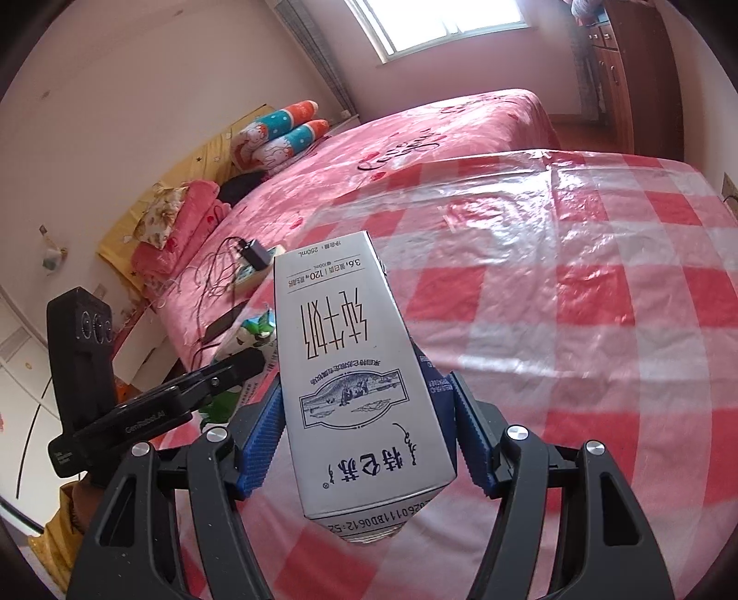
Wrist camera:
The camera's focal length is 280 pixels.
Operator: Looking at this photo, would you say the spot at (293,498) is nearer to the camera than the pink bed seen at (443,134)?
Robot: Yes
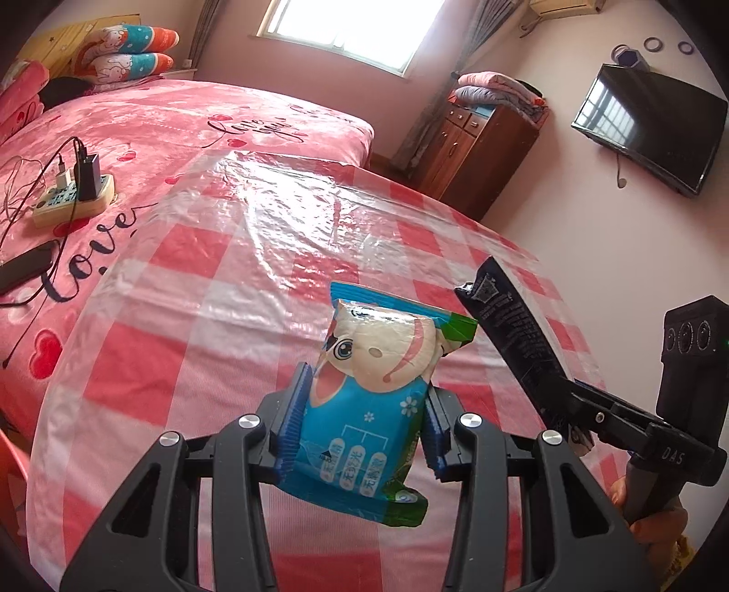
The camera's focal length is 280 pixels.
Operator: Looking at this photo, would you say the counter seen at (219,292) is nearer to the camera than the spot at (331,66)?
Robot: Yes
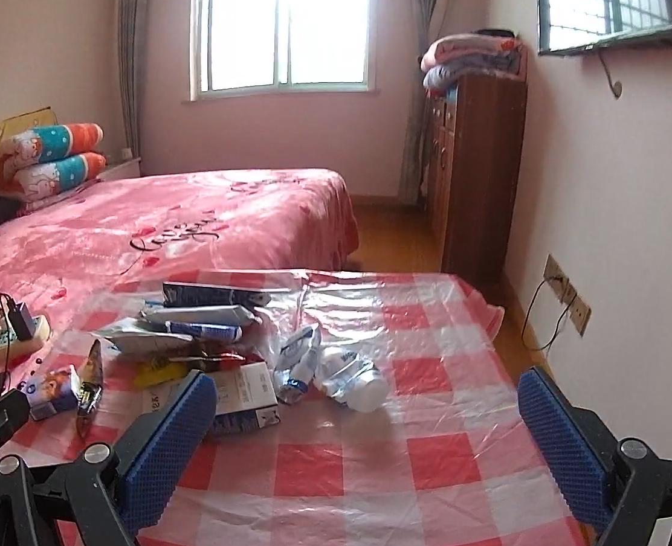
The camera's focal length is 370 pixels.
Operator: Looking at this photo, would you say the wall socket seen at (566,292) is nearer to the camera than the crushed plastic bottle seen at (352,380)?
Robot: No
